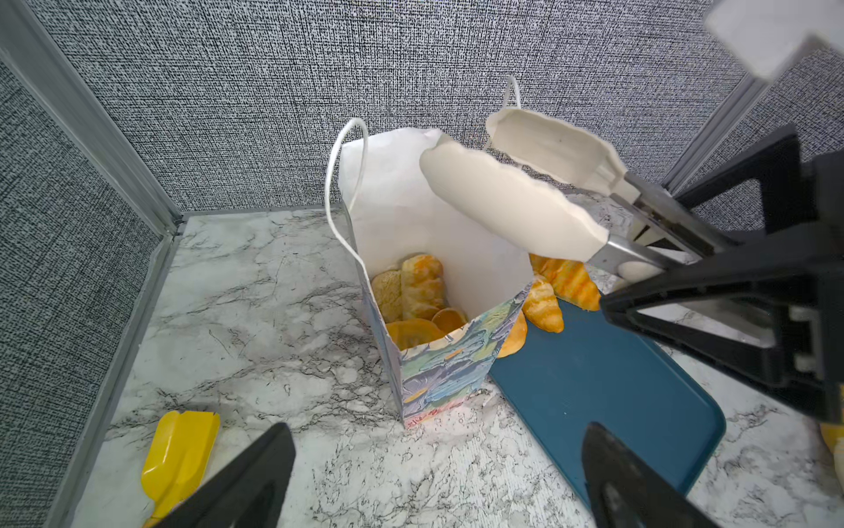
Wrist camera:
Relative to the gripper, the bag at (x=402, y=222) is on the left.
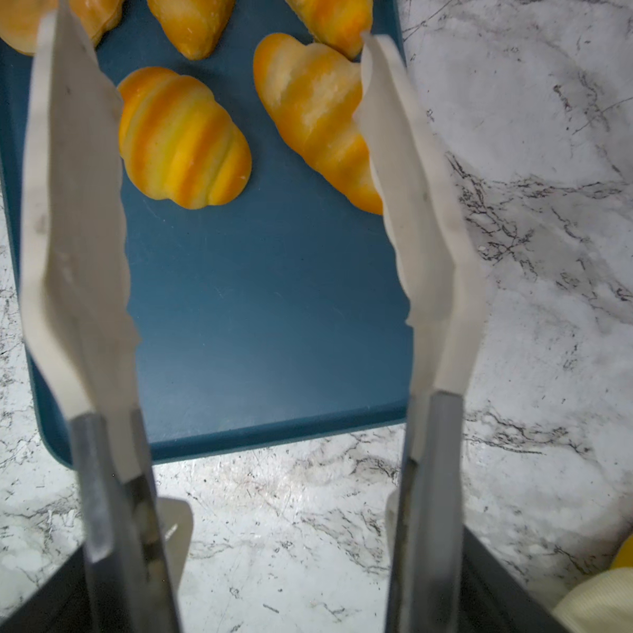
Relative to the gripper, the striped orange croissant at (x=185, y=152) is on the left.
